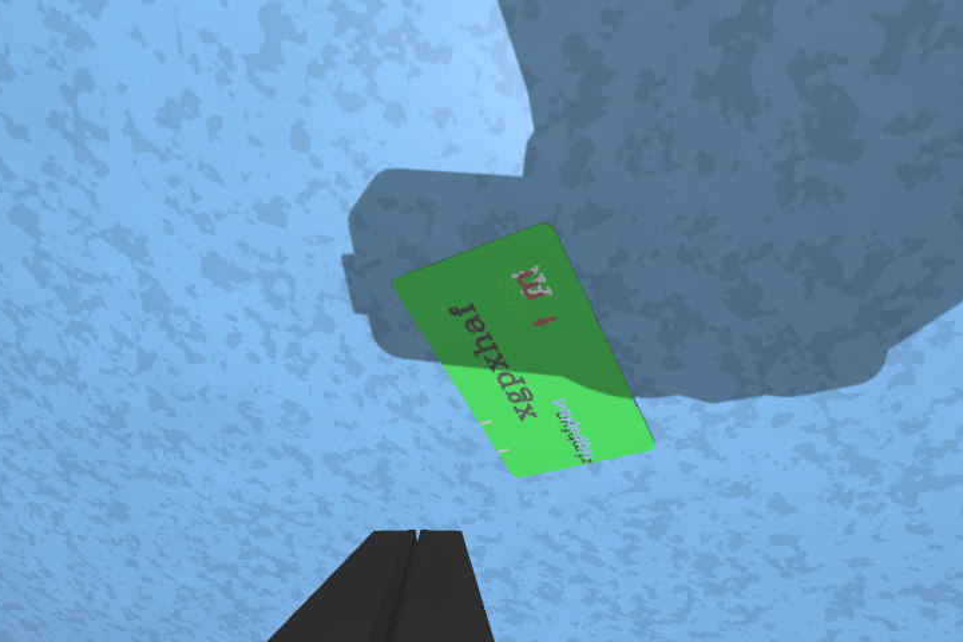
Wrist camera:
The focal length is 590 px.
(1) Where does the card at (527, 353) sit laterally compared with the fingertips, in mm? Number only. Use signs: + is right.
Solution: +20
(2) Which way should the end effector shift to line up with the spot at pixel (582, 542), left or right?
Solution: right
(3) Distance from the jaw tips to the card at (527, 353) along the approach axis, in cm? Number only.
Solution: 7
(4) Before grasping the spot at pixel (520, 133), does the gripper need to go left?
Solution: Nope.
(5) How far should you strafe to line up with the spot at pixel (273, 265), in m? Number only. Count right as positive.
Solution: -0.06
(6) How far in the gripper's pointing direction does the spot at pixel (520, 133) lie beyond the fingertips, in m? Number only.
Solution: 0.06
